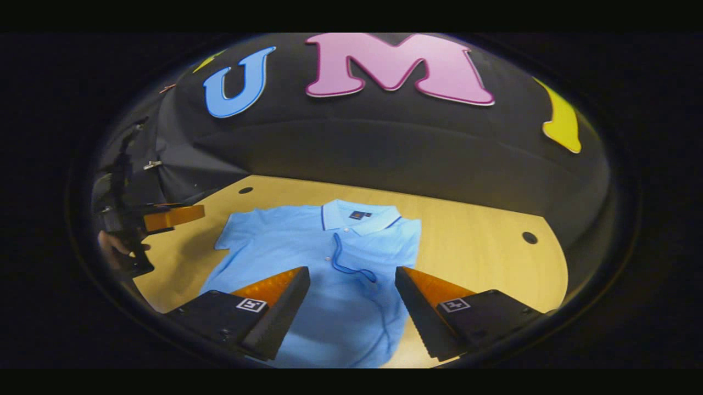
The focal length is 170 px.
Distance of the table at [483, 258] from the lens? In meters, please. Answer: 0.244 m
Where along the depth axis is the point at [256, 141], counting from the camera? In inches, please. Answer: 16.8 in
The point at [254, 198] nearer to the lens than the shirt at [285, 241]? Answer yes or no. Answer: no
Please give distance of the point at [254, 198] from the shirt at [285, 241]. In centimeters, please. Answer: 26.0 cm
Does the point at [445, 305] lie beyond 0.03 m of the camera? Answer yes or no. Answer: yes
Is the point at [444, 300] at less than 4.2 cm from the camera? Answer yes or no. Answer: no
